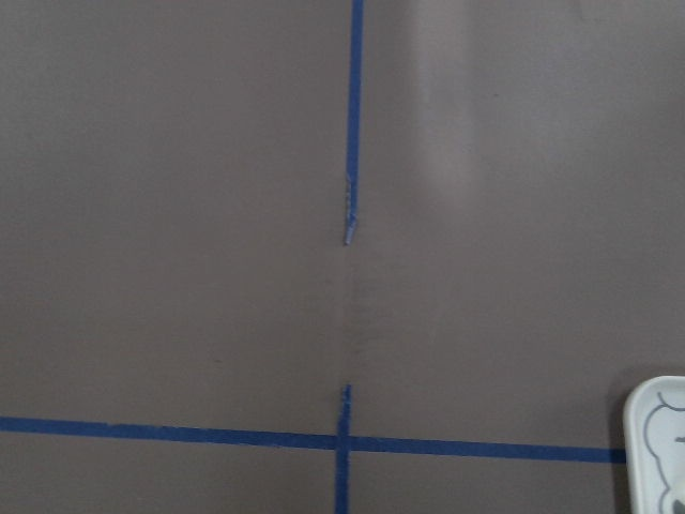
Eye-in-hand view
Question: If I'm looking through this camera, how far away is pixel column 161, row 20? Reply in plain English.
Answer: The photo places pixel column 161, row 20 at a depth of 439 millimeters.

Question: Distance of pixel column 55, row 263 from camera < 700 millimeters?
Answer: Yep.

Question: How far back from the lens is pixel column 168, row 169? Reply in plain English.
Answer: The distance between the lens and pixel column 168, row 169 is 407 millimeters.

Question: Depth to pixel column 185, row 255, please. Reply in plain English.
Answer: Pixel column 185, row 255 appears at a camera distance of 391 millimeters.

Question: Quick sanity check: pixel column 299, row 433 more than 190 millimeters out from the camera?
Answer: Yep.

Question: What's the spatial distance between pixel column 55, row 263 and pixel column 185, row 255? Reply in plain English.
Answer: The vector from pixel column 55, row 263 to pixel column 185, row 255 has a length of 101 millimeters.

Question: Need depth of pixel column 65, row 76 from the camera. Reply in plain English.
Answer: Pixel column 65, row 76 is at a depth of 425 millimeters.

